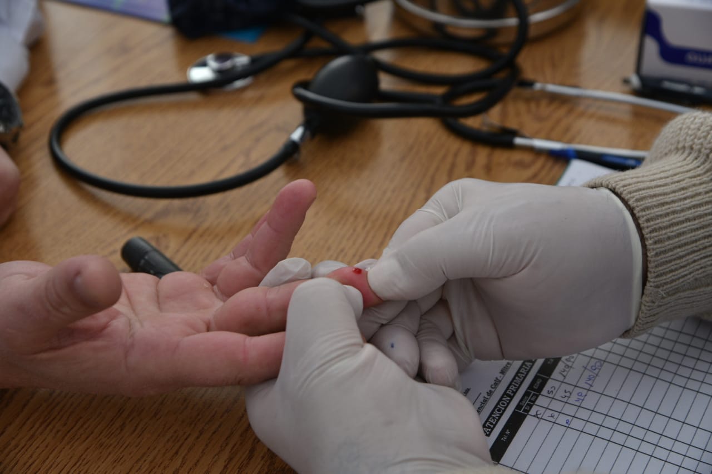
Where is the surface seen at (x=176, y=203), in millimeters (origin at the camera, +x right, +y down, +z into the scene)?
(-179, -34, 640)

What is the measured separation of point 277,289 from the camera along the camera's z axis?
17.0 inches

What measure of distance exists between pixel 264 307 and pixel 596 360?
0.25 meters

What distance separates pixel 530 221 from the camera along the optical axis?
0.42m

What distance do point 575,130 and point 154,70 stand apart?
517 mm

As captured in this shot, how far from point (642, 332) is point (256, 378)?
271 mm

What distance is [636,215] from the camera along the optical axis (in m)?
0.43

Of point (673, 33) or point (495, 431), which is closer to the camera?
point (495, 431)

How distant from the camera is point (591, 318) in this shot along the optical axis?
0.43m

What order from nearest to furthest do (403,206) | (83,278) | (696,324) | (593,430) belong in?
(83,278) → (593,430) → (696,324) → (403,206)

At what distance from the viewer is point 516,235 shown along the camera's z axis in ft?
1.35

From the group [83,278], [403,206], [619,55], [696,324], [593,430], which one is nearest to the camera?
[83,278]

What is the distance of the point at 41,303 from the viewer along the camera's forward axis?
37cm

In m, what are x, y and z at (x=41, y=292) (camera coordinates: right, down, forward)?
(-0.18, 0.03, 0.37)

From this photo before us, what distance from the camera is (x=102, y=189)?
2.12 feet

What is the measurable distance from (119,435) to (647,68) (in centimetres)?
66

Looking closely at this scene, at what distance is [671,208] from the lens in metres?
0.44

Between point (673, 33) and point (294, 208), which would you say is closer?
point (294, 208)

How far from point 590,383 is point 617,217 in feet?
0.40

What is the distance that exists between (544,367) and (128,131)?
20.3 inches

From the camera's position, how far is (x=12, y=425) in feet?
1.46

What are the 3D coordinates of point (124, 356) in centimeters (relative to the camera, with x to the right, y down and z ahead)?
(-15, 8, 42)

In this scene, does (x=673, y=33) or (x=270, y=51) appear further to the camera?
(x=270, y=51)
